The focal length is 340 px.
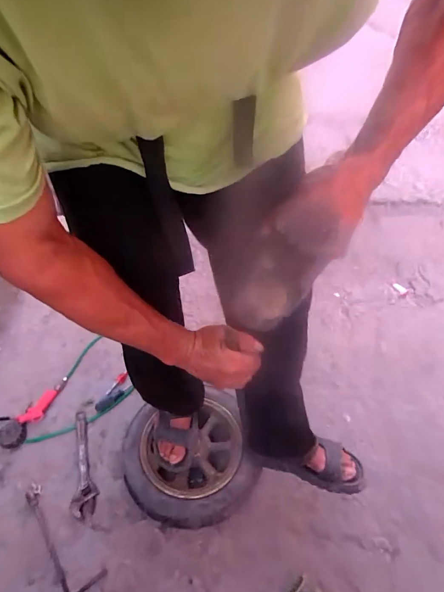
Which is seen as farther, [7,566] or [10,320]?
[10,320]

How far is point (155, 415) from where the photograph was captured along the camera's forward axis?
2.981 feet

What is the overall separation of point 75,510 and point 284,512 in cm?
55.9

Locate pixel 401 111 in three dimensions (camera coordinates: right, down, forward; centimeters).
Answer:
(17.1, -17.4, 34.7)

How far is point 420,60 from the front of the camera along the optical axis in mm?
352

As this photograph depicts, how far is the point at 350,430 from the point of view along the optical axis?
1.009 m

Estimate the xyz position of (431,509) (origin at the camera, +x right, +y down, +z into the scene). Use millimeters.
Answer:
(574, 591, 893)

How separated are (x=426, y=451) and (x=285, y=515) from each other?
48.5cm

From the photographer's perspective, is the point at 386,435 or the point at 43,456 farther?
the point at 386,435

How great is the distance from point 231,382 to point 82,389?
2.524ft

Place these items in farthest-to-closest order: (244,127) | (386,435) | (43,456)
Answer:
(386,435) > (43,456) > (244,127)

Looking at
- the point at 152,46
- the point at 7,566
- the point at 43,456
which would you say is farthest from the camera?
the point at 43,456

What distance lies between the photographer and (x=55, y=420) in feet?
3.244

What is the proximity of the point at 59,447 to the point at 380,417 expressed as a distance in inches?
38.96

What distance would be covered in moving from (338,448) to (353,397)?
1.040 feet

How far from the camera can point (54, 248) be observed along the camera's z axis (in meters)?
0.327

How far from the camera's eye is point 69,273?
34.1 cm

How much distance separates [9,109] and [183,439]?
808 mm

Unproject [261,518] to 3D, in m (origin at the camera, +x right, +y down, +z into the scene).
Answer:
(0.107, 0.616, 0.871)

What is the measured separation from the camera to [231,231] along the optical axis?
682mm

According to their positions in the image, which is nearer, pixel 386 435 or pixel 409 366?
pixel 386 435

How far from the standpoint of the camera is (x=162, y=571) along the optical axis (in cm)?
77.9

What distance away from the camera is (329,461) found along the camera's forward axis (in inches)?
31.08
